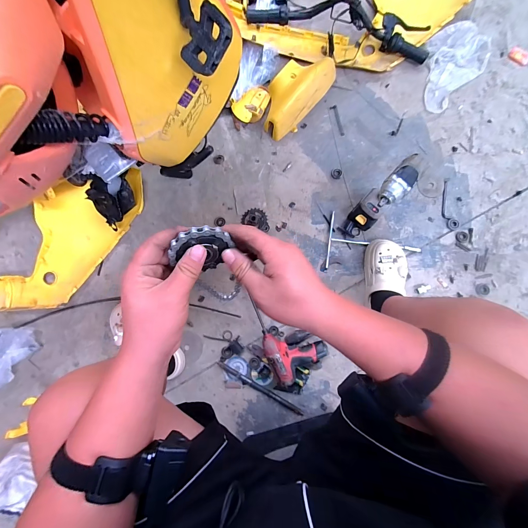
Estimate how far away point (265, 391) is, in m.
0.802
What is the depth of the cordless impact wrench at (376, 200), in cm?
75.4
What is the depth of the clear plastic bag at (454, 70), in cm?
91.4
